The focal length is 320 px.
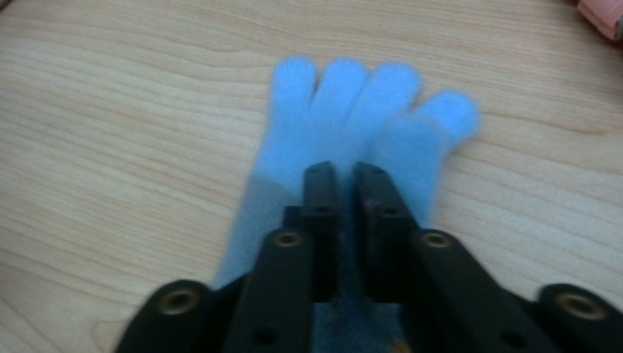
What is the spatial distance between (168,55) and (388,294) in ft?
0.51

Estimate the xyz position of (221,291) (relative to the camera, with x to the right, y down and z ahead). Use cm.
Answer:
(-1.8, 2.3, 6.3)

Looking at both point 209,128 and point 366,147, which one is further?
point 209,128

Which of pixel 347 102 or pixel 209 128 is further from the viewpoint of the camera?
pixel 209 128

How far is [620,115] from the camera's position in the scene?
11.9 centimetres

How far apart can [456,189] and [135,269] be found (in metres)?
0.12

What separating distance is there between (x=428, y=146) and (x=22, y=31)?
0.23 m

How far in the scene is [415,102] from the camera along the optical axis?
0.370ft

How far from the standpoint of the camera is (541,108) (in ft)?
0.41

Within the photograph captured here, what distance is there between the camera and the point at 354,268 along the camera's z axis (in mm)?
84

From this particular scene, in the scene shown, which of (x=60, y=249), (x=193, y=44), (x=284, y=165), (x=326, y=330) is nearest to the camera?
(x=326, y=330)

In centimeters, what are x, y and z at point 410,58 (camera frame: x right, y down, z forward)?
(4.5, -5.3, 14.3)

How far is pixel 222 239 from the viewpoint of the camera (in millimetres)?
116

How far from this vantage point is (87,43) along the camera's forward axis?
17.5 centimetres

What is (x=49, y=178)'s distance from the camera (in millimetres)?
139

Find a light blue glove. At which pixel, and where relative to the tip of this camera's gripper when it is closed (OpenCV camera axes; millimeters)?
(346, 103), offset (4, -32, 0)

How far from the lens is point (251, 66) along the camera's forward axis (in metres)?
0.15

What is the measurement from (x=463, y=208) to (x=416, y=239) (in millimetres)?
52
